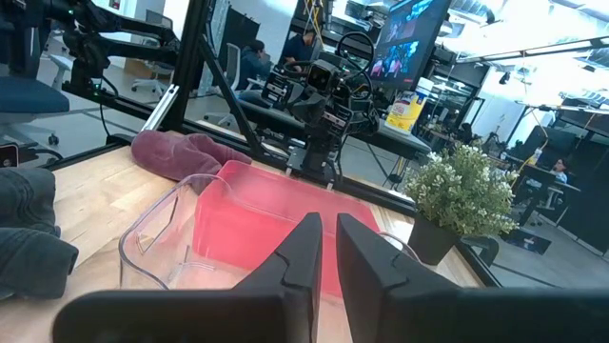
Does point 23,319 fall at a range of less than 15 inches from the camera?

yep

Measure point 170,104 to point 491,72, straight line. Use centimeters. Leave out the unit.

549.8

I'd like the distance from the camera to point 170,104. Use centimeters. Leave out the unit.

71.8

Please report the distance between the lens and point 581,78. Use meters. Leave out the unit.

4.407

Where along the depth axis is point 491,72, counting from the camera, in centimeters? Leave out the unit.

485.3

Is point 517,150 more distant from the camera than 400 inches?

nope

